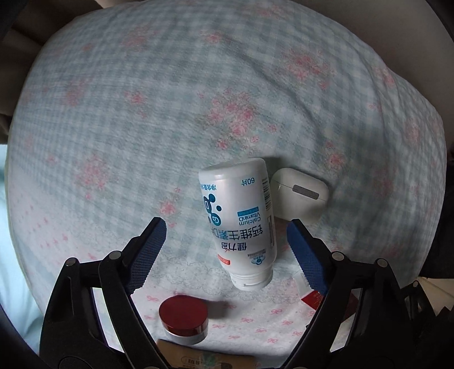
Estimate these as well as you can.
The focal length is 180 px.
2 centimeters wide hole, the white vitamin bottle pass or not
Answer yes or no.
No.
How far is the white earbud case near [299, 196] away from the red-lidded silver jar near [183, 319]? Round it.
Approximately 16 centimeters.
